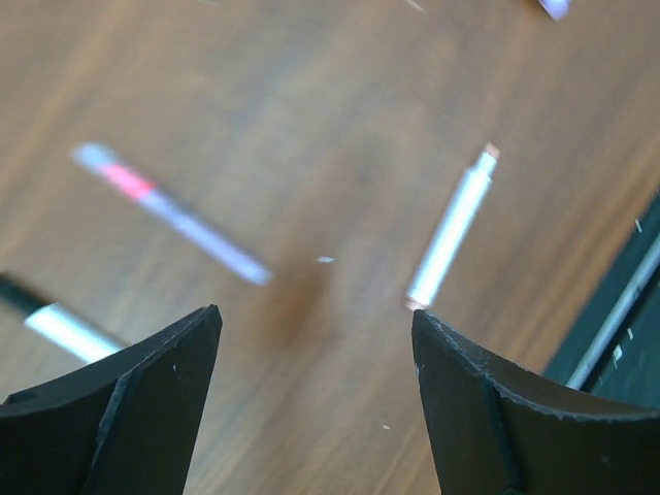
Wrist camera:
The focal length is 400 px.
> To get to the lilac pen at pixel [95, 157] in this view, which way must the white pen at pixel [452, 229] slide, left or right?
left
> Does the white pen at pixel [452, 229] have a width smaller than 4.2 centimetres? (yes/no)
yes
